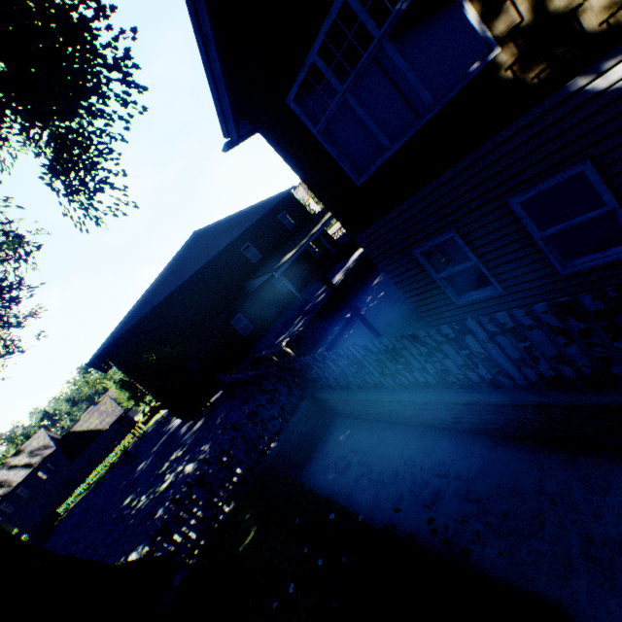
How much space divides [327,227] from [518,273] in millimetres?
70764

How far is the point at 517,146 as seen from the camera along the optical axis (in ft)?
14.2

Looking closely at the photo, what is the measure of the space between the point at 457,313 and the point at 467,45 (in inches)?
469

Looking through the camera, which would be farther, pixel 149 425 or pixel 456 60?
pixel 149 425

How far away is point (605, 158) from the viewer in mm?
3896

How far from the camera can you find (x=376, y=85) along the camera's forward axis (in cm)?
879

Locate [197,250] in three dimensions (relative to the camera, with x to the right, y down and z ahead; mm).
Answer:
(-8618, -4623, 23672)

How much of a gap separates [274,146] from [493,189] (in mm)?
4421

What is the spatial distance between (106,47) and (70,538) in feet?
88.8

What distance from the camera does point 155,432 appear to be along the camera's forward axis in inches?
1142

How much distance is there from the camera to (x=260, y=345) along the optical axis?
2180 cm

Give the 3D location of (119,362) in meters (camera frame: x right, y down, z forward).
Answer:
(-12.15, 3.29, 19.69)

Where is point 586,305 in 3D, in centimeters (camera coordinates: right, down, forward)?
(249, -5, 281)

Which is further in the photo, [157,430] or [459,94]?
[157,430]

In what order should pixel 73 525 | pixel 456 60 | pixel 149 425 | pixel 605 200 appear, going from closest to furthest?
pixel 605 200
pixel 456 60
pixel 73 525
pixel 149 425

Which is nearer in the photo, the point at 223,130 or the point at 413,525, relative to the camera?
the point at 413,525

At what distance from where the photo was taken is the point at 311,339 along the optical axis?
15.0 meters

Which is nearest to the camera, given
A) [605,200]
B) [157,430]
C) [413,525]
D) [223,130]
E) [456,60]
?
[605,200]

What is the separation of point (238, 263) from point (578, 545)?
2414 centimetres

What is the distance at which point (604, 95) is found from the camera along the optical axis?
3541 millimetres

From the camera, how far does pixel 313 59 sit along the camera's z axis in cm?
505

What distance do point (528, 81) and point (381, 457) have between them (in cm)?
659

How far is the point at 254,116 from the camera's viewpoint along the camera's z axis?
21.3 feet
